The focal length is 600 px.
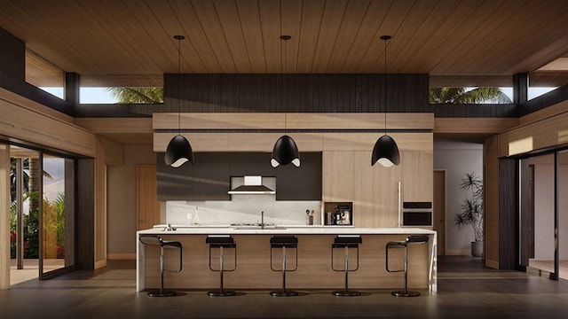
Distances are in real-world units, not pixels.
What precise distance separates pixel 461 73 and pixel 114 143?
22.5 ft

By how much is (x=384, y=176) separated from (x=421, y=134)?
984mm

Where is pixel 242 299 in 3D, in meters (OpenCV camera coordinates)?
(-0.53, 1.80, 7.70)

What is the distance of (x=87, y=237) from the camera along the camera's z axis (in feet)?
35.5

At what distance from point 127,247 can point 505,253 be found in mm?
7547

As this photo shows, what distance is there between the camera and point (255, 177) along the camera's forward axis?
10500 millimetres

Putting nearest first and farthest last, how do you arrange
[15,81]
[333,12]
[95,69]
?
[333,12]
[15,81]
[95,69]

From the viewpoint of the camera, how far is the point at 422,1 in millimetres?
6621

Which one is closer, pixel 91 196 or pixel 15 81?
pixel 15 81

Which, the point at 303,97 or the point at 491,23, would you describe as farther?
the point at 303,97

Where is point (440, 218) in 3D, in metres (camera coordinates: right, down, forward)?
(3.60, 1.36, 13.73)

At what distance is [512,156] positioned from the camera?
1066 centimetres

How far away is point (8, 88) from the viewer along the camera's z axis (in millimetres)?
8391

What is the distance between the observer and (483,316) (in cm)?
658

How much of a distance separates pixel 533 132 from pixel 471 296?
3.18 metres

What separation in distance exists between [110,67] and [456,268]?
708 cm

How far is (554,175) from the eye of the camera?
9.77 metres

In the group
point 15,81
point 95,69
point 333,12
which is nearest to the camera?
point 333,12

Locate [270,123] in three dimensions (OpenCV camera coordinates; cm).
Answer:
(-24, -62, 1036)

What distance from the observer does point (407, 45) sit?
8570 mm

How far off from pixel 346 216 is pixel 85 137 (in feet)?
15.6

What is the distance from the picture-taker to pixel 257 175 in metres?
10.5

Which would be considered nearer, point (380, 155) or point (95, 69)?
point (380, 155)
